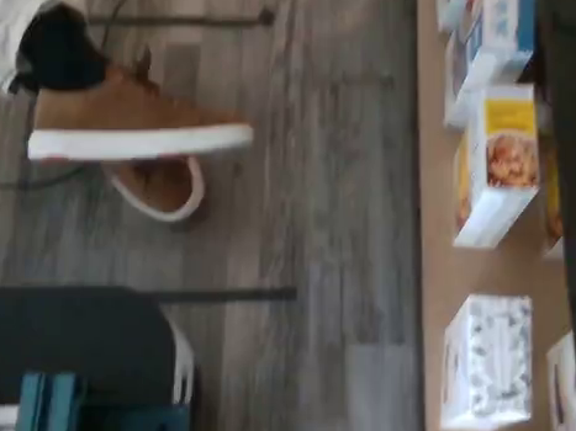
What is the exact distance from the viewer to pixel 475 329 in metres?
0.778

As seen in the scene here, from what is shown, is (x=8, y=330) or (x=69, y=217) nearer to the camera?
(x=8, y=330)

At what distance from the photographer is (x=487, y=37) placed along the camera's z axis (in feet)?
2.885

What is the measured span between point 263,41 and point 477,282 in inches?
21.32

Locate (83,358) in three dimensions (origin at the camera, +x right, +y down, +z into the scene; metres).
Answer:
(-0.188, 0.132, 0.693)

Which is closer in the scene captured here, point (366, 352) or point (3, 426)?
point (3, 426)

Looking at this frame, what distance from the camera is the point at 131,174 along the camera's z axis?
1093 millimetres

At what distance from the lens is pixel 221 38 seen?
124.5cm

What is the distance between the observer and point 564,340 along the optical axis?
881 mm

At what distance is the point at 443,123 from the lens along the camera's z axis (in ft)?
3.526

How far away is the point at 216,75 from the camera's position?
1.218 meters

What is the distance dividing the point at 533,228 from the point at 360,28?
452 mm

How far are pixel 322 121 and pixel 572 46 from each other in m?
0.791

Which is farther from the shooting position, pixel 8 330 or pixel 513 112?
pixel 513 112

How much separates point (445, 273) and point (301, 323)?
21.4cm

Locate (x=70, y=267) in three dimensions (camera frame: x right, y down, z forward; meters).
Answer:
(-0.317, 0.077, 1.103)

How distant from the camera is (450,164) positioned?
1.055 metres

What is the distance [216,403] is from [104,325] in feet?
1.162

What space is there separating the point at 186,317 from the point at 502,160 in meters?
0.493

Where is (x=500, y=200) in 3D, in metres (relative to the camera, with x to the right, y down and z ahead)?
(0.245, -0.018, 0.853)

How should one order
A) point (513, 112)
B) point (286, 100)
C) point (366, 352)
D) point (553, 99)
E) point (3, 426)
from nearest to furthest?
point (553, 99) < point (3, 426) < point (513, 112) < point (366, 352) < point (286, 100)

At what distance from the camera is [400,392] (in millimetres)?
1010

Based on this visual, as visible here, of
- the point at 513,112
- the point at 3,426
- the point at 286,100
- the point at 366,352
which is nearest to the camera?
the point at 3,426
